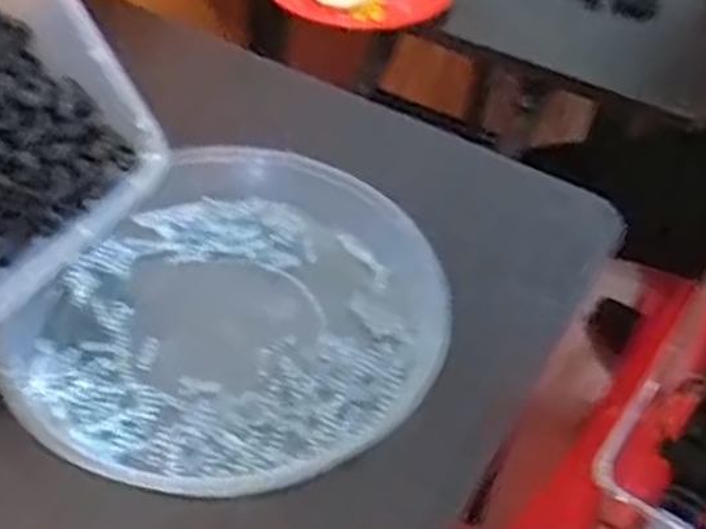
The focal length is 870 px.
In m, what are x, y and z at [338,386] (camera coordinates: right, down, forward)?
(-0.008, 0.066, 0.469)

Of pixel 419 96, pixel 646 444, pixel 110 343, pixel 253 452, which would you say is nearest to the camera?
pixel 253 452

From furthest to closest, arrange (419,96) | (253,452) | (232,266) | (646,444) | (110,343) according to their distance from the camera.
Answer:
(419,96), (646,444), (232,266), (110,343), (253,452)

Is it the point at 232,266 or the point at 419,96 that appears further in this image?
the point at 419,96

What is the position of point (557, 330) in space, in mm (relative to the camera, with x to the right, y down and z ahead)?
(351, 114, 1502)

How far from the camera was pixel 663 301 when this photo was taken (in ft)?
4.775

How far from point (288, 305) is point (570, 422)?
109.8cm

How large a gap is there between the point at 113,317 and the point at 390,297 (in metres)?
0.160

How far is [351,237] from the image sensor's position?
1.782ft

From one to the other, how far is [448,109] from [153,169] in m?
0.505

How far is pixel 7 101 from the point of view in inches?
17.87

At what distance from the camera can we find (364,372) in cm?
47.6

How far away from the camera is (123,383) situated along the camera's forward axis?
46.1 cm

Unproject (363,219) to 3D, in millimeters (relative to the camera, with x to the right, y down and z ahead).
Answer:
(6, -28, 541)

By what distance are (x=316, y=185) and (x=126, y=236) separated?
0.399 ft

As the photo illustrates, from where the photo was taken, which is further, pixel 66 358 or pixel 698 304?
pixel 698 304

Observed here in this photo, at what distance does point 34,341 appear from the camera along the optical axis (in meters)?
0.472

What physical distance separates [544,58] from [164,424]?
1.933 ft

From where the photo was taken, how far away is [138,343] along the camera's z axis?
18.88 inches

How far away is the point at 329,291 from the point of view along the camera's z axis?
0.522 metres

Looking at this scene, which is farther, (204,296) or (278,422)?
(204,296)

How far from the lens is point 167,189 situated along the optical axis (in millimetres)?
548

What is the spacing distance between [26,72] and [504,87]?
21.30 inches
